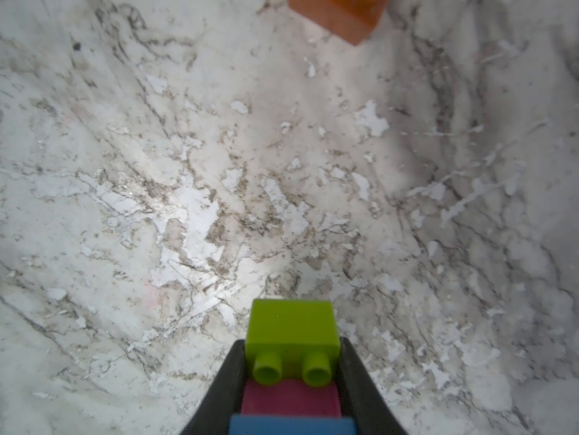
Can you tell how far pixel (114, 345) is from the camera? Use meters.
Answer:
~0.132m
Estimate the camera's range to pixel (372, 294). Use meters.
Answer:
~0.138m
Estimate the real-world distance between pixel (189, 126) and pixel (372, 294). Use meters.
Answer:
~0.122m
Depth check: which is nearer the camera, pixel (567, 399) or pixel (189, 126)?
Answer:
Pixel (189, 126)
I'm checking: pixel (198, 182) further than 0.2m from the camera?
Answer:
No
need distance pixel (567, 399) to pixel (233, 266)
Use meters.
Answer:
~0.258m
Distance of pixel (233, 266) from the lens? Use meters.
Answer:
~0.125m
